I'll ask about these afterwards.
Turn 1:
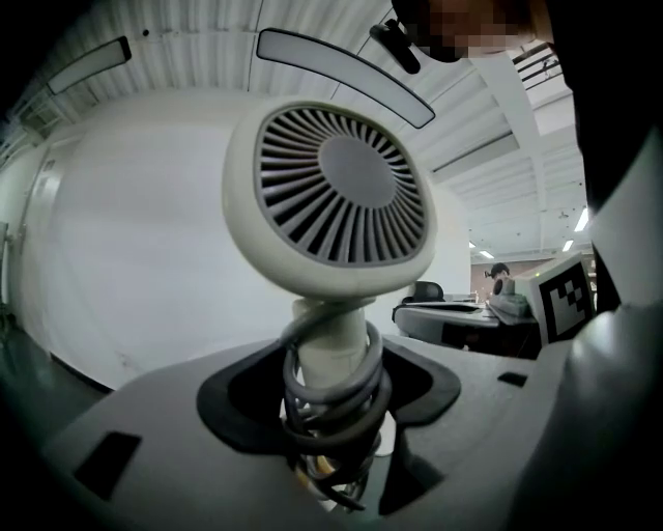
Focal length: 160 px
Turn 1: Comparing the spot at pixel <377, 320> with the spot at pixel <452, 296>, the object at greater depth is the spot at pixel <452, 296>.
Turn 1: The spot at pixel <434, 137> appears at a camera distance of 130.0 cm.
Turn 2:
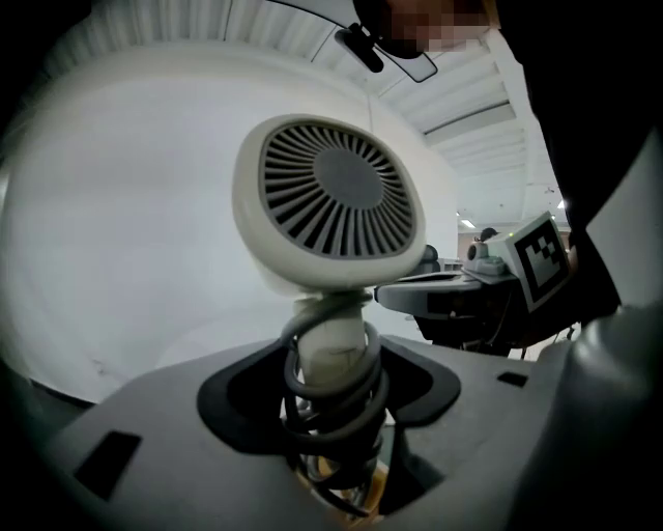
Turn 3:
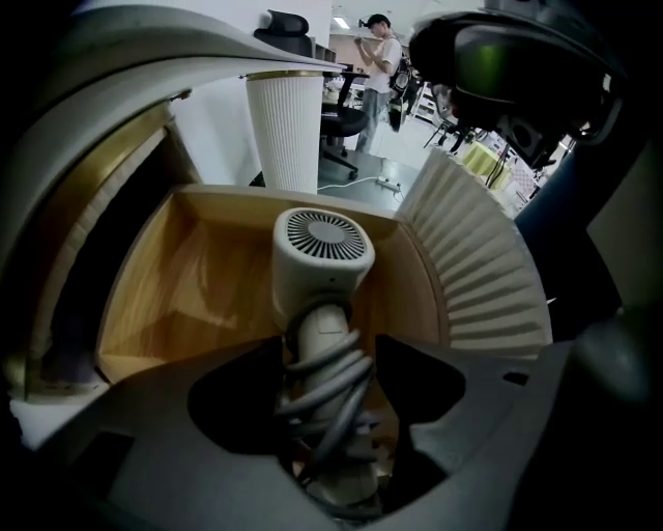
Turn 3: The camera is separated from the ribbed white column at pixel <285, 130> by 45.9 cm.
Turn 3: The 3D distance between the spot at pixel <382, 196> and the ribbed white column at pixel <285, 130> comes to 78.4 cm.
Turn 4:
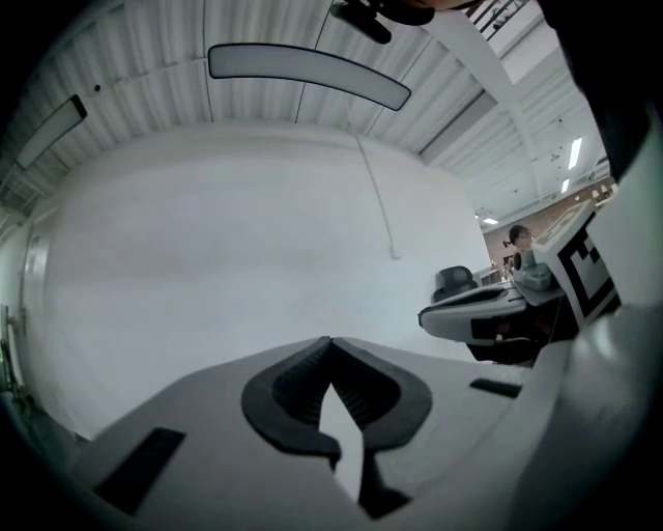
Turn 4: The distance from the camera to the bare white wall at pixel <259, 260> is 75.4 cm.
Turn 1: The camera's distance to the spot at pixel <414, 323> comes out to 14.5 cm.
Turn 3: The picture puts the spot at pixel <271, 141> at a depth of 49.1 cm.
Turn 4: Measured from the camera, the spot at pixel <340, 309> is 83.3 cm away.
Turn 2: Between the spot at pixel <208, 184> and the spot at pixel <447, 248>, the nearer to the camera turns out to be the spot at pixel <208, 184>.
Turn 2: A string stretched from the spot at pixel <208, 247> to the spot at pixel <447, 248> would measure 233.8 cm.
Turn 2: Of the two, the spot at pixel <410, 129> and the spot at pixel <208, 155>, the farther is the spot at pixel <410, 129>.
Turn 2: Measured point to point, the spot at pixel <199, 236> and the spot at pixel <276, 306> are 48.1 cm apart.
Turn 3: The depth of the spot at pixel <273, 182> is 67.1 cm.
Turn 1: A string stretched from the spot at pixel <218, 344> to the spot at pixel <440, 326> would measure 99.2 cm.
